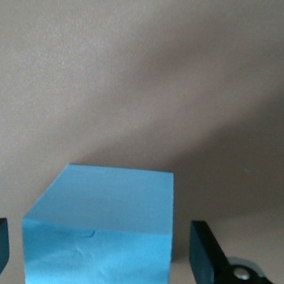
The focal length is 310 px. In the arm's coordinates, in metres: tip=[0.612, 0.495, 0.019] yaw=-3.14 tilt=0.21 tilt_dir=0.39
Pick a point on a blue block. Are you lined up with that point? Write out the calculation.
Blue block: at (98, 246)
Where the gripper would land: (101, 226)
Gap right in the picture ≈ 0.009 m
Gap up in the picture ≈ 0.016 m (measured parallel to the ground, though from here the point appears below the landing spot)
Picture right, in the arm's axes = (cos(yaw), sin(yaw)) = (cos(-3.14), sin(-3.14)) = (-1.000, -0.002)
Picture up, in the arm's axes = (-sin(yaw), cos(yaw)) = (0.002, -1.000)
Move = gap right * picture right + gap up * picture up = 0.009 * (-1.000, -0.002) + 0.016 * (0.002, -1.000) = (-0.009, -0.016) m
Target = tip + move = (0.612, 0.495) + (-0.009, -0.016) = (0.603, 0.479) m
Distance to move = sqrt((-0.009)^2 + (-0.016)^2) = 0.018 m
Lined up (within 0.02 m)? 0.018 < 0.02, so yes
